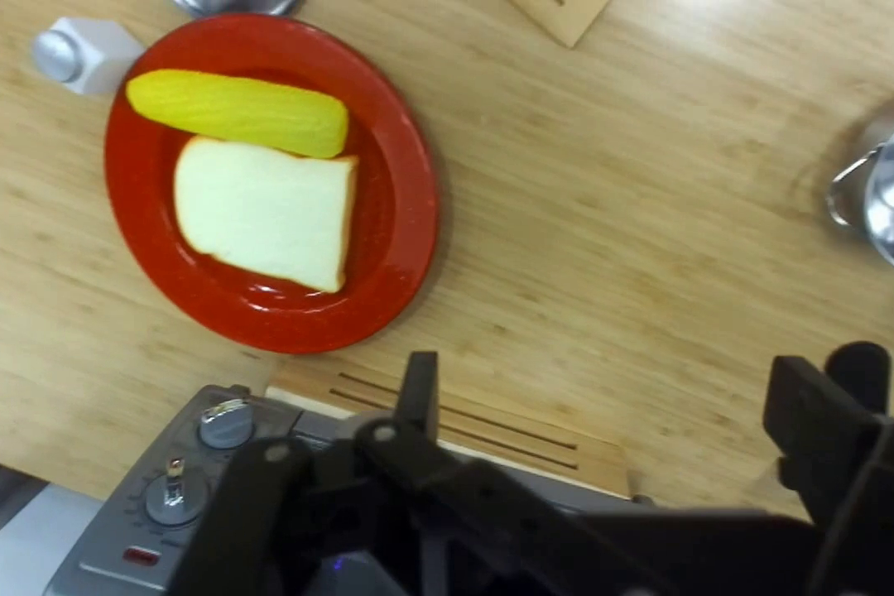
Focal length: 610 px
Do you know how wide the bread slice is? Answer in a sentence. The width of the bread slice is 14cm.
